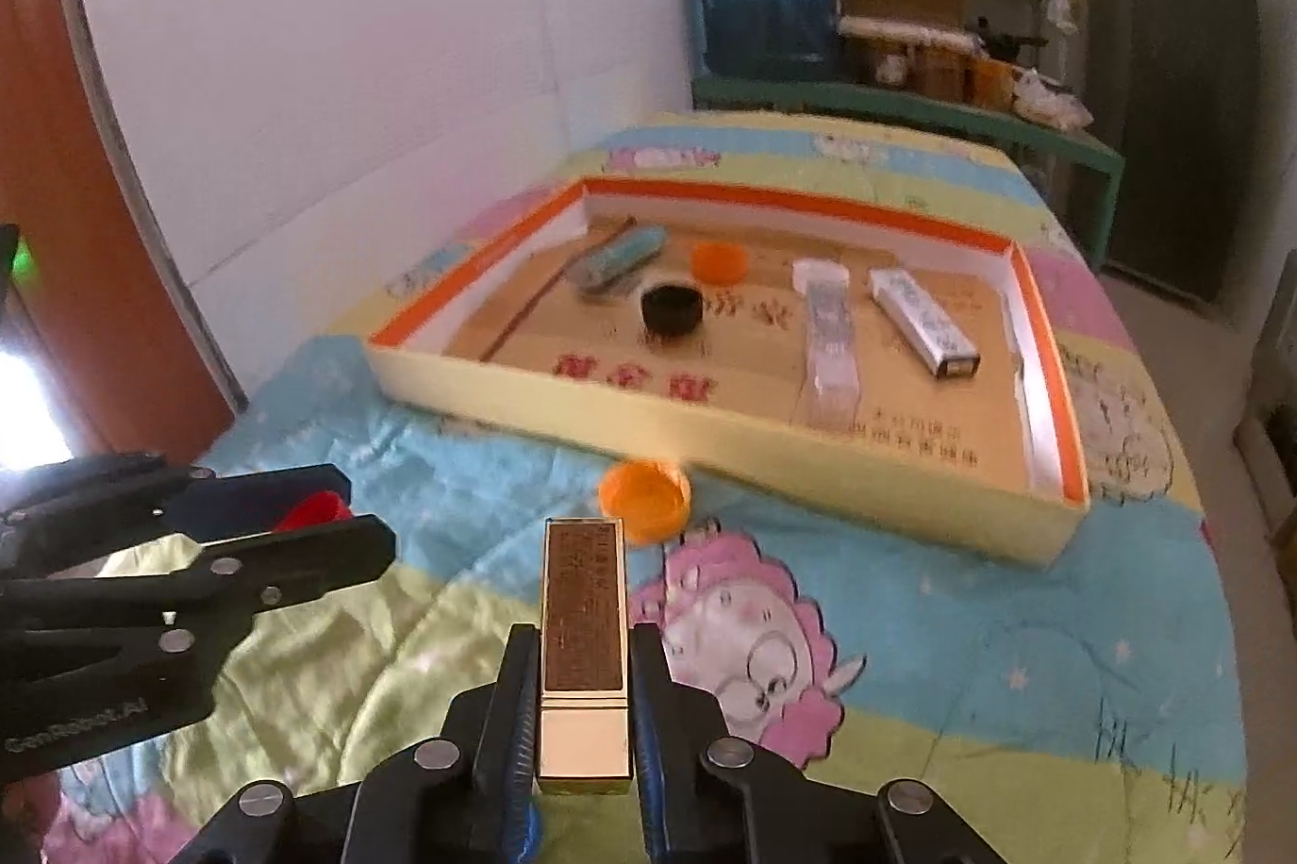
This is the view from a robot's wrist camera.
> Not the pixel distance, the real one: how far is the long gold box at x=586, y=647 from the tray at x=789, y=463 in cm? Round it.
10
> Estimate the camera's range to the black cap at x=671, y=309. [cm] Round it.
27
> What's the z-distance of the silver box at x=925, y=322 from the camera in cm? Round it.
23
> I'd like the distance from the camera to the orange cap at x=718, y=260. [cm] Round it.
29
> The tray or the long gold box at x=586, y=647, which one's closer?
long gold box
